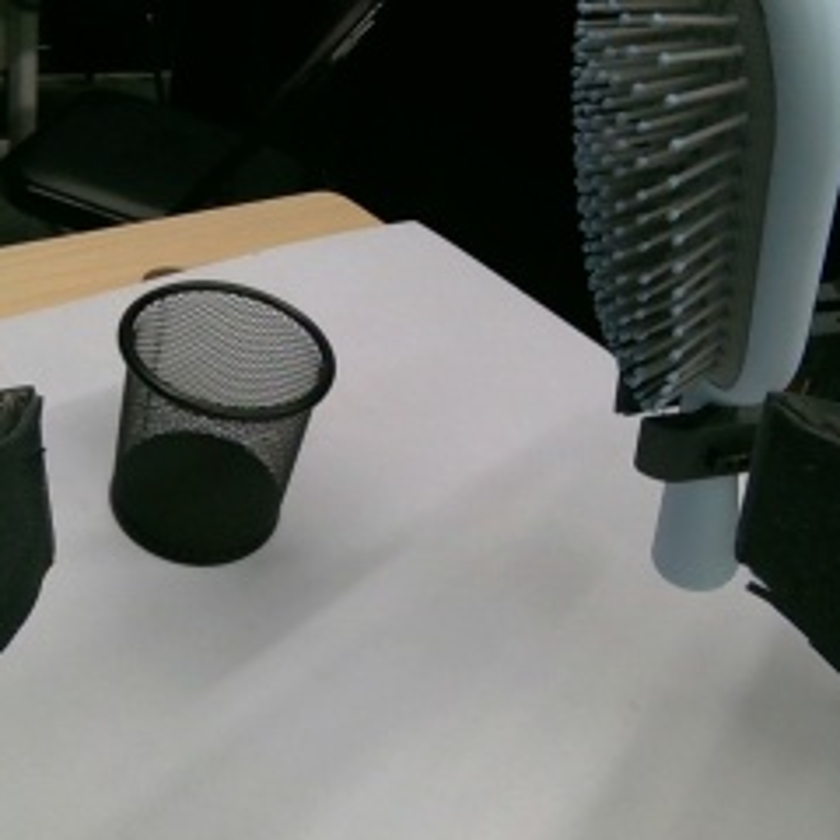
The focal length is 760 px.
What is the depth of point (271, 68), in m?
1.31
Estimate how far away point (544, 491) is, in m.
0.46
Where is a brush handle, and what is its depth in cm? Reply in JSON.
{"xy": [694, 554], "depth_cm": 26.1}
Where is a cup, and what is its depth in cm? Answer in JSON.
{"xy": [229, 362], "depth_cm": 37.0}
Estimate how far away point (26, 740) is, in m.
0.27
